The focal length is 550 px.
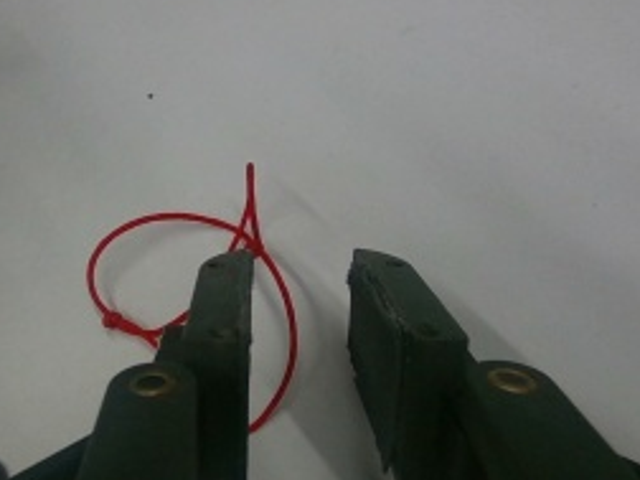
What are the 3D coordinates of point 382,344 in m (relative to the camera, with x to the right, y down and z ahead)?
(0.009, 0.015, 0.082)

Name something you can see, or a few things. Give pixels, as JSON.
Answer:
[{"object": "string", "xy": [125, 227]}]

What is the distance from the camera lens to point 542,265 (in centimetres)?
12.3

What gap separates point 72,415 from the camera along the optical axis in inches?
4.76

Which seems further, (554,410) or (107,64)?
(107,64)

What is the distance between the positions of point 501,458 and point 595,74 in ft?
0.378

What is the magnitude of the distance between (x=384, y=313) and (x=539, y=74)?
9.5 centimetres

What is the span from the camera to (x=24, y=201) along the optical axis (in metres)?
0.153

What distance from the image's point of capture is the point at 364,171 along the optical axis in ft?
0.461

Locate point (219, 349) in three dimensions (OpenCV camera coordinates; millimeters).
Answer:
(-13, 14, 71)

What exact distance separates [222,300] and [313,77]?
9.5cm

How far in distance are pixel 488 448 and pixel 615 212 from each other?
83 millimetres

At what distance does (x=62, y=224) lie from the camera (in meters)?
0.147

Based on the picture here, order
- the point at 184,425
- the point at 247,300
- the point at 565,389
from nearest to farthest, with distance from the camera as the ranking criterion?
the point at 184,425 < the point at 247,300 < the point at 565,389

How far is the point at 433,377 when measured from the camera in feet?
0.241

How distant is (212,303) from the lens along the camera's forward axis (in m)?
0.080

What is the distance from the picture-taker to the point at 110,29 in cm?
18.3
